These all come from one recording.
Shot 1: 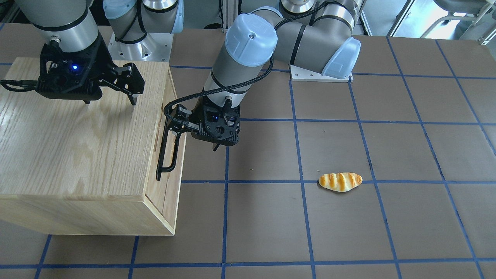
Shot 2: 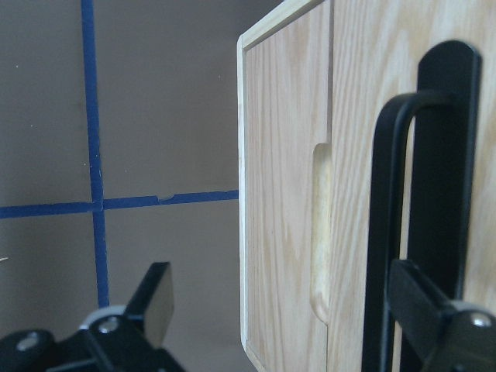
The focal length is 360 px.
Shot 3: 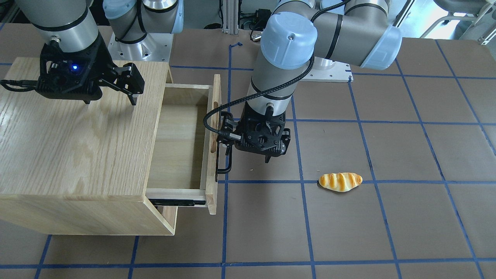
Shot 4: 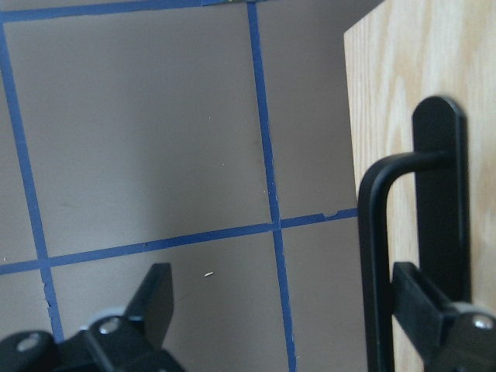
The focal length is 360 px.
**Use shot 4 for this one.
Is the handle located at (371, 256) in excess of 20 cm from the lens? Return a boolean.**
False

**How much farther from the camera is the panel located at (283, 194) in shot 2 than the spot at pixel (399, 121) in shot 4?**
11 cm

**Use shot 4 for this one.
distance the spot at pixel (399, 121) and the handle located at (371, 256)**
8 cm

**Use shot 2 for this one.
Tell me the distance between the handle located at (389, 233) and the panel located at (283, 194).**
15 cm

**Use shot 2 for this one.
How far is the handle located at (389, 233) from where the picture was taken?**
15 cm

